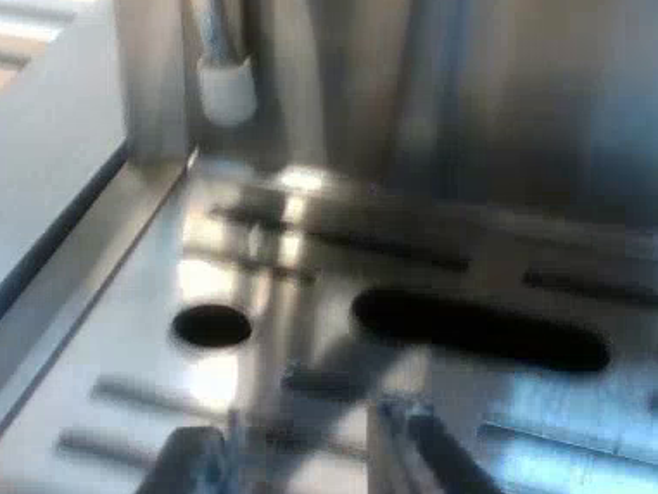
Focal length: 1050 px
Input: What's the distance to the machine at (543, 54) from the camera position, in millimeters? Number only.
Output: 233
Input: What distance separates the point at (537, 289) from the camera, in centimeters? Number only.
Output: 24.1
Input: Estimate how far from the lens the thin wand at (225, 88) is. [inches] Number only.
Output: 9.9
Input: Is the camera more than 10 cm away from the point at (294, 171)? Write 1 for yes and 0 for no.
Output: 1
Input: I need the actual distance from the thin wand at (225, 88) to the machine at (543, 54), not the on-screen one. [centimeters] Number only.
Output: 7.3
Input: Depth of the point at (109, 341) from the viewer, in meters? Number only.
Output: 0.232
